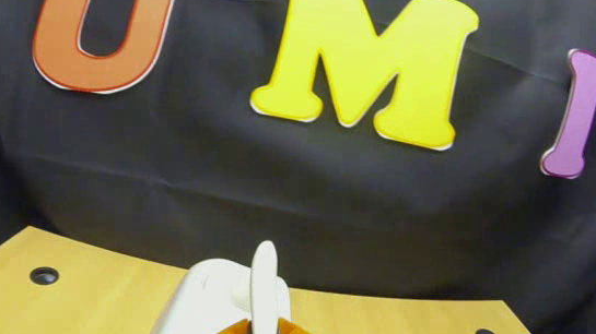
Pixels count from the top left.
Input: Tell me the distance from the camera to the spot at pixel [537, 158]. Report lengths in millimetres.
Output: 544mm
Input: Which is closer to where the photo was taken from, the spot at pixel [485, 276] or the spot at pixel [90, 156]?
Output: the spot at pixel [90, 156]
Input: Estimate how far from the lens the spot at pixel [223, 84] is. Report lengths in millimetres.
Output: 491mm
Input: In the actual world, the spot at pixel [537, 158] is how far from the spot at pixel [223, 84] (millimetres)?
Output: 578mm
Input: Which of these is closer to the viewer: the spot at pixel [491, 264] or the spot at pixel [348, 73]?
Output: the spot at pixel [348, 73]
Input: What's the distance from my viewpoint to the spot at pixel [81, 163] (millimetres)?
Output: 502mm
